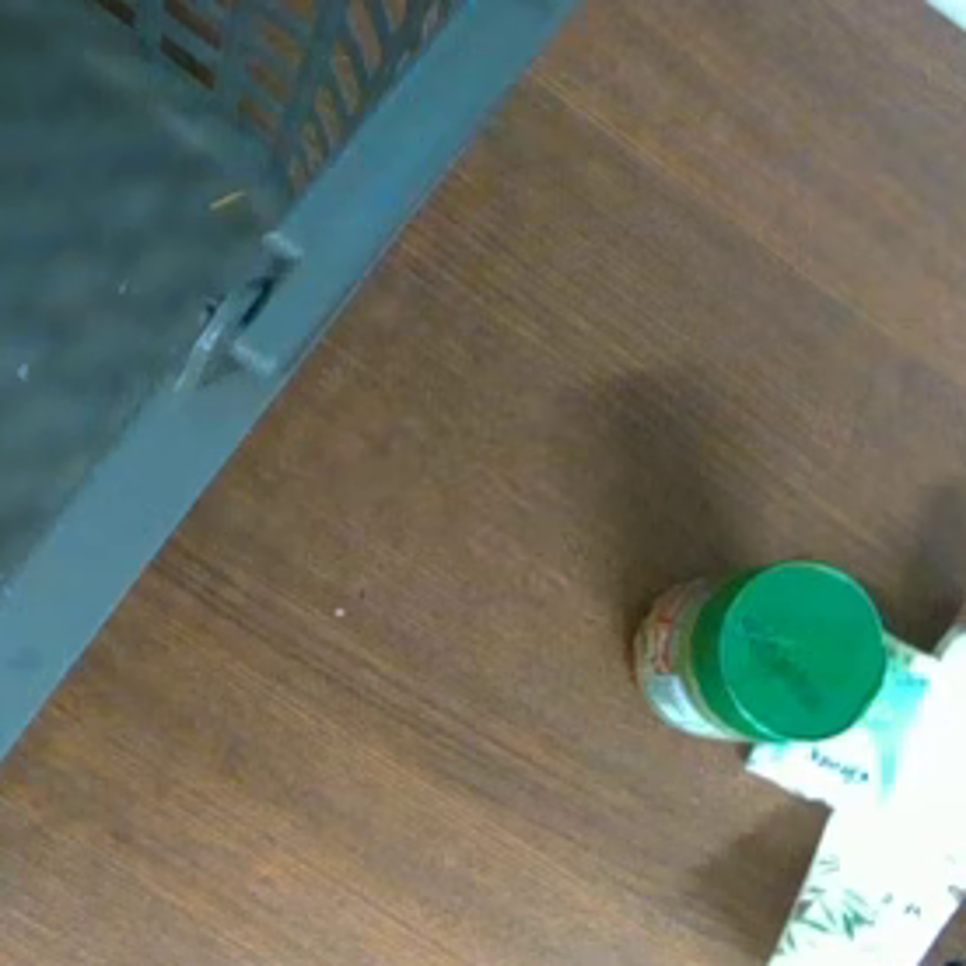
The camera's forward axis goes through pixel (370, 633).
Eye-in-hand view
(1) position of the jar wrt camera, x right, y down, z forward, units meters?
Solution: (0.142, 0.003, 0.406)
